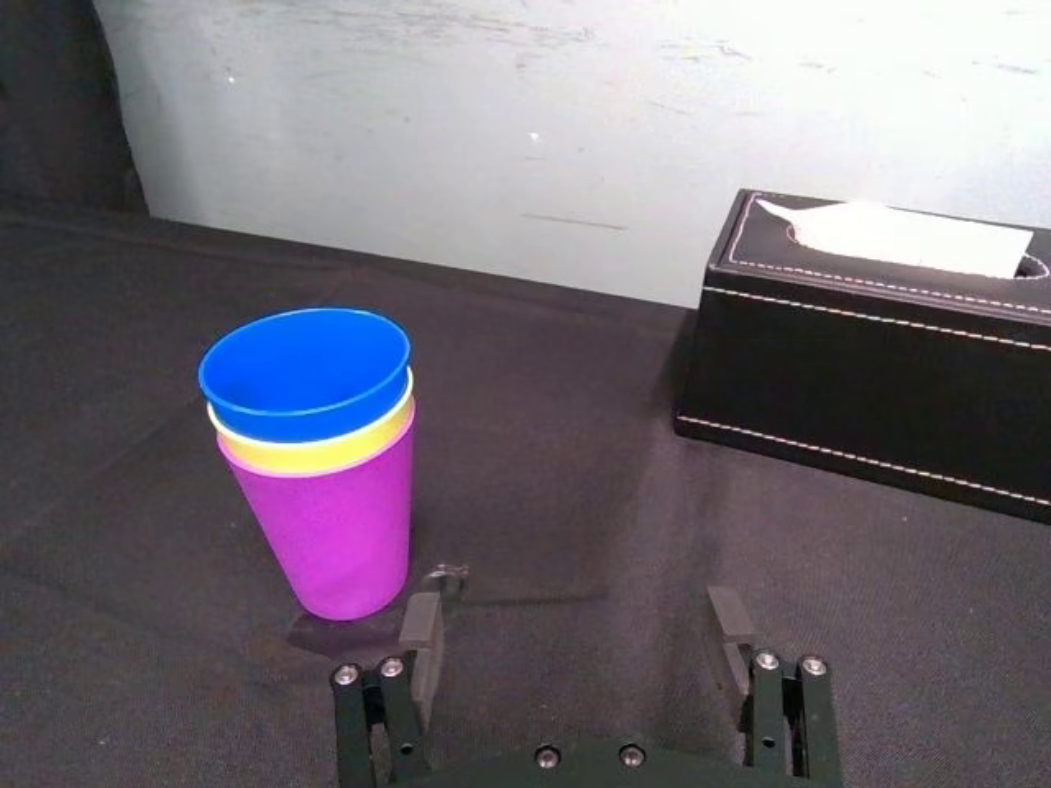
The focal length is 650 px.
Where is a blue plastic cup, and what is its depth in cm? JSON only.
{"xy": [298, 376], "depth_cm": 22.6}
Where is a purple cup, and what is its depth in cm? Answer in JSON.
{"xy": [337, 524], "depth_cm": 20.6}
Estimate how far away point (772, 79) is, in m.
0.587
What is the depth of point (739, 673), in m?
0.151
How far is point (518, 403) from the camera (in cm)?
36.4
